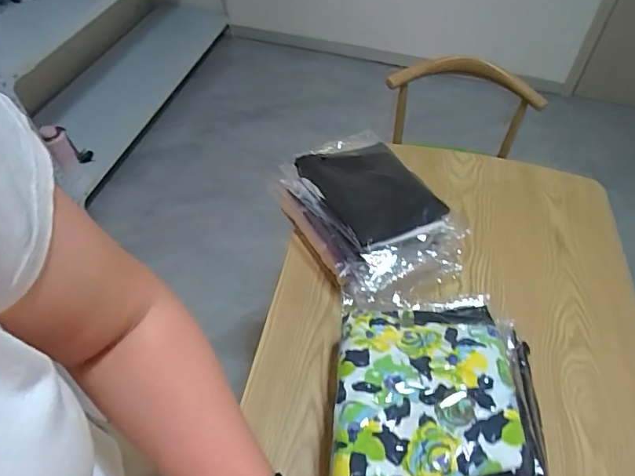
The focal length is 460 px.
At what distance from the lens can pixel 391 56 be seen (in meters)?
2.507

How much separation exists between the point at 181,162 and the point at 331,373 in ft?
5.528

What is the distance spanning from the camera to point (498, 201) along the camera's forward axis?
0.855 m

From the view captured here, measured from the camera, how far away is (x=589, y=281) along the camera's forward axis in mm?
736

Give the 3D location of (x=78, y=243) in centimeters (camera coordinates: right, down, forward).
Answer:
(-13.9, 0.3, 29.3)

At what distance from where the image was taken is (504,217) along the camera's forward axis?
0.828m

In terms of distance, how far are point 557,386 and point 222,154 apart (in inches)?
70.24

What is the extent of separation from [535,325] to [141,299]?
0.598 m

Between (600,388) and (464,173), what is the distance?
473 millimetres

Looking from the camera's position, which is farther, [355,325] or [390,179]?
[390,179]

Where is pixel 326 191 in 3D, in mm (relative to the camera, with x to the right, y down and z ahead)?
(18, -74, 726)

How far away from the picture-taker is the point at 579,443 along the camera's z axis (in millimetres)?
576

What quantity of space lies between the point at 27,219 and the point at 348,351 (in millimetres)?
401

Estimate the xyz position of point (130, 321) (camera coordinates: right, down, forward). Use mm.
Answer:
(-122, 55, 327)

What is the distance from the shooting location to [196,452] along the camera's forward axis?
32.7 centimetres

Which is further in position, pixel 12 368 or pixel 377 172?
pixel 377 172

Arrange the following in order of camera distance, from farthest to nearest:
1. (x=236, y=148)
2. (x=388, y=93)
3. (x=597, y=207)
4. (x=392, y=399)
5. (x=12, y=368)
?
(x=388, y=93) > (x=236, y=148) > (x=597, y=207) > (x=392, y=399) > (x=12, y=368)

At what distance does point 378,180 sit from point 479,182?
0.284 metres

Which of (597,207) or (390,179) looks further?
(597,207)

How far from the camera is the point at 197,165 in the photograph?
2.107 m

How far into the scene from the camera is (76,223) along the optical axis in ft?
0.952

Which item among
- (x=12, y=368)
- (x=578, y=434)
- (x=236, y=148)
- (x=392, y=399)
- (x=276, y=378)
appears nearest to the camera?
(x=12, y=368)

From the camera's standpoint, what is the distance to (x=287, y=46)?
2.584 meters
